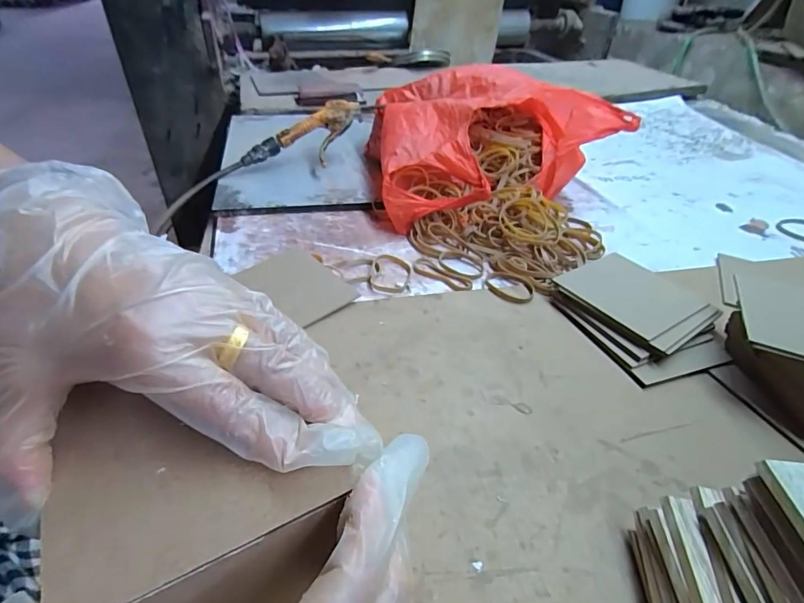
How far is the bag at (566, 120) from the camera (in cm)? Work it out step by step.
Opposite edges: (379, 178), (638, 118)
Actual span ≈ 38.5 cm
Span in the image = √((638 − 379)² + (178 − 118)²) = 266 px
Focal length ≈ 450 px
Depth = focal length × actual span / span in the image = 450 × 38.5 / 266 = 65.1 cm
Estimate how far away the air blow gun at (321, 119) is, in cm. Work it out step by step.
Opposite edges: (244, 166), (354, 101)
Actual span ≈ 19.1 cm
Span in the image = √((354 − 244)² + (166 − 101)²) = 128 px
Depth = focal length × actual span / span in the image = 450 × 19.1 / 128 = 67.1 cm
